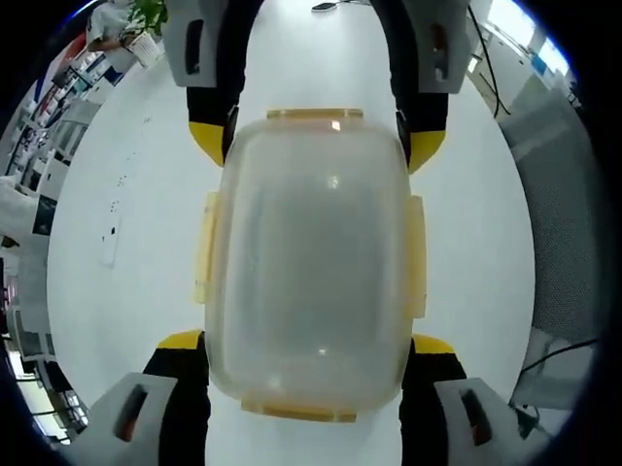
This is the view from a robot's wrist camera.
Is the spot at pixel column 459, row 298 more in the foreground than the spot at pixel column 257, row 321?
No.
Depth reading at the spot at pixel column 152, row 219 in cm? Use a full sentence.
The camera is separated from the spot at pixel column 152, row 219 by 19.4 cm.
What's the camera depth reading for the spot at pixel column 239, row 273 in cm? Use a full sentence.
Relative to the camera, the spot at pixel column 239, row 273 sits at a depth of 11.8 cm.
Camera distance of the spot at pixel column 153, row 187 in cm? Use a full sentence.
From the viewpoint of this photo, the spot at pixel column 153, row 187 is 20.3 cm away.
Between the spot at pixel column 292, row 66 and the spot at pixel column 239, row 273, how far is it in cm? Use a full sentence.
Between the spot at pixel column 239, row 273 and the spot at pixel column 292, row 66, the distance is 29.6 cm.
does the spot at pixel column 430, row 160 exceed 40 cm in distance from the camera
No.
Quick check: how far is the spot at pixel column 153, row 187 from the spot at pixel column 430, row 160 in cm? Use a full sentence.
From the spot at pixel column 153, row 187 to the spot at pixel column 430, row 160 it is 32.6 cm.
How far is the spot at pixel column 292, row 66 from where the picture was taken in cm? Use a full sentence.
Measured from the camera, the spot at pixel column 292, row 66 is 22.3 cm away.
